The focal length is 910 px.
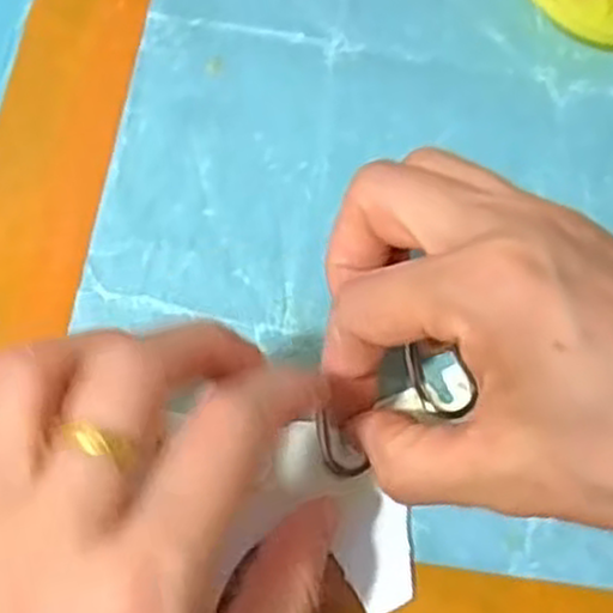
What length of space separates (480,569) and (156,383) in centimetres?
12.6

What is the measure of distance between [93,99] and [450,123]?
0.129 m

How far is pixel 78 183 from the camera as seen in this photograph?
0.306m

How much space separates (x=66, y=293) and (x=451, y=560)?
144mm

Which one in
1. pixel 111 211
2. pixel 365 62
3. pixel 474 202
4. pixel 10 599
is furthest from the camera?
pixel 365 62

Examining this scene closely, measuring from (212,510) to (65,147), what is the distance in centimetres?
16.5

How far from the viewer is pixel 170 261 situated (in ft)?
0.983

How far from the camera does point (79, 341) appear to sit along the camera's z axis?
0.209 metres

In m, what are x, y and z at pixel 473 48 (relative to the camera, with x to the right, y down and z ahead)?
(0.063, -0.098, 0.341)

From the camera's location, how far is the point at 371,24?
342 millimetres

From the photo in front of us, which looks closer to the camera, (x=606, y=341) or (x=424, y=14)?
(x=606, y=341)

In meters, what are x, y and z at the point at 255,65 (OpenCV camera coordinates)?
(-0.019, -0.089, 0.328)

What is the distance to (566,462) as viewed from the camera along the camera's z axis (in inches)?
8.56

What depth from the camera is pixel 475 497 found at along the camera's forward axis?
0.235 meters

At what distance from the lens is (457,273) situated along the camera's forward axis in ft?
0.713

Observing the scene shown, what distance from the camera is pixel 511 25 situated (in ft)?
1.140

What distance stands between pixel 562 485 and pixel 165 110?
7.31 inches

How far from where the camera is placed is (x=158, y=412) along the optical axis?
20.5cm

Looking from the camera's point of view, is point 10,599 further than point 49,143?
No

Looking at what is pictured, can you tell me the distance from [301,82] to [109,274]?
10.0cm

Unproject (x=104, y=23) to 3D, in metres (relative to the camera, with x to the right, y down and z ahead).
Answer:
(-0.075, -0.106, 0.330)

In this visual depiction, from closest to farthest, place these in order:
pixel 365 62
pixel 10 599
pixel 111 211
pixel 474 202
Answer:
pixel 10 599
pixel 474 202
pixel 111 211
pixel 365 62

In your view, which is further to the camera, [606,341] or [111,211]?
[111,211]
